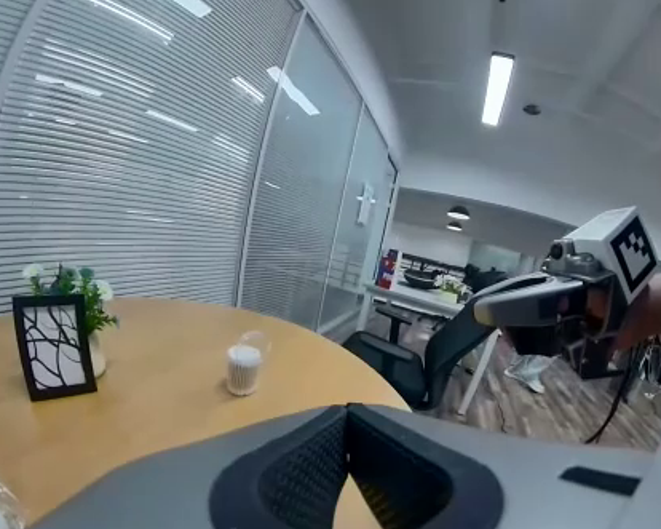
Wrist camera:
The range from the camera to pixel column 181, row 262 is 968 millimeters.
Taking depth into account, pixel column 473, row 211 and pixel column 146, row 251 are 5013 millimeters apart.
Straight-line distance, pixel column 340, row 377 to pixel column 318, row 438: 447 millimeters.
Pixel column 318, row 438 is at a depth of 78 millimeters.
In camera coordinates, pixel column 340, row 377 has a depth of 486 millimeters.
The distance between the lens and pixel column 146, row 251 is 813 millimeters.
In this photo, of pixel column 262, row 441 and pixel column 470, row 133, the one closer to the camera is pixel column 262, row 441.
